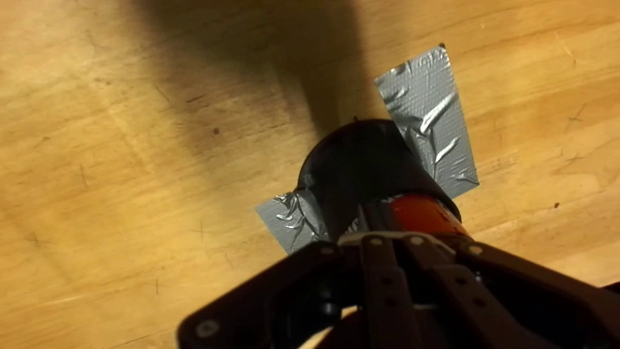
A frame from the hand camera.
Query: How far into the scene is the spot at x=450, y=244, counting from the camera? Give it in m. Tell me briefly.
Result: It's 0.153 m away.
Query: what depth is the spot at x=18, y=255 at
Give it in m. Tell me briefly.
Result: 0.256 m, roughly.
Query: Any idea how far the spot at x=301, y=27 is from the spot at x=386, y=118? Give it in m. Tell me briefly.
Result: Just about 0.084 m.
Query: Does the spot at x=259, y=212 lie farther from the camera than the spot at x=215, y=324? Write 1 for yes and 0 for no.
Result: 1
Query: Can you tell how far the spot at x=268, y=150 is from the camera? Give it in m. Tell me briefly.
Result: About 0.243 m from the camera.
